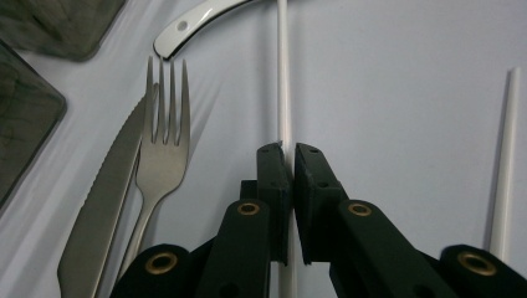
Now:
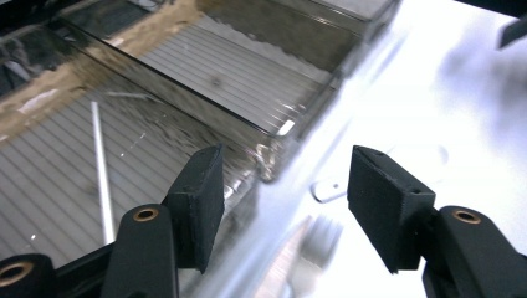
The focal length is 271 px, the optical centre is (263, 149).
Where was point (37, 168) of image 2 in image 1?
out of view
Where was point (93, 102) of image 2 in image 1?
out of view
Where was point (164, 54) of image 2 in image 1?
out of view
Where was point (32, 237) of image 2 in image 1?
out of view
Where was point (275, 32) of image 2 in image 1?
out of view
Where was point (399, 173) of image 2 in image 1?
on the gripper
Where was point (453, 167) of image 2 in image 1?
out of view
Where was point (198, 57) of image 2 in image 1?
out of view
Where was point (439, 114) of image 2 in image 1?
out of view
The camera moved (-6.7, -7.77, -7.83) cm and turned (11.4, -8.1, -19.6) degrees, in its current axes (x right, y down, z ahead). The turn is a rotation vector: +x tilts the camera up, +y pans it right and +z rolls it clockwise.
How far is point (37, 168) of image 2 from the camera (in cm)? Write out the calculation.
In image 1: out of view, so can't triangulate
Depth ~ 25.1 cm
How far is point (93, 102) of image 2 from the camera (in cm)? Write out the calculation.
In image 1: out of view, so can't triangulate
Depth ~ 29.6 cm
